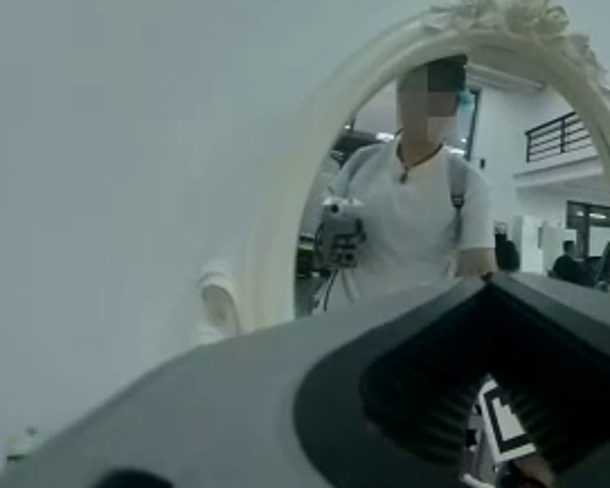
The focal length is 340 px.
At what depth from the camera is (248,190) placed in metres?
0.371

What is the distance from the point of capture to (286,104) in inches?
14.20

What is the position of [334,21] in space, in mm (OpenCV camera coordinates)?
(14, -249, 348)

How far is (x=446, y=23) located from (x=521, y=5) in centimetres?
11.2

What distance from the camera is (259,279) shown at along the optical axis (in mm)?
375

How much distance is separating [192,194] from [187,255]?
0.196ft

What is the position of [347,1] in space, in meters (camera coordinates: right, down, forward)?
(0.027, -0.280, 0.345)

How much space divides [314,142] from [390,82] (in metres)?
0.116

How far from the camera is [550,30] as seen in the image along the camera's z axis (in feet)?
0.981

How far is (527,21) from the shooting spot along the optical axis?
30.2 cm

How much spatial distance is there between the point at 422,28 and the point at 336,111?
5.71 inches

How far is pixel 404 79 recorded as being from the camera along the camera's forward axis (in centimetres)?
36.8

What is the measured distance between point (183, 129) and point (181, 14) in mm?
137

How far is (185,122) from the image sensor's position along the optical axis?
373 mm

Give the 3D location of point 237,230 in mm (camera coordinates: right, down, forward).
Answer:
(-67, -12, 375)

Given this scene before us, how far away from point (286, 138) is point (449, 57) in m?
0.226

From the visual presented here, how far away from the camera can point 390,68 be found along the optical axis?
34.2cm

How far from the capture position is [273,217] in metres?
0.371
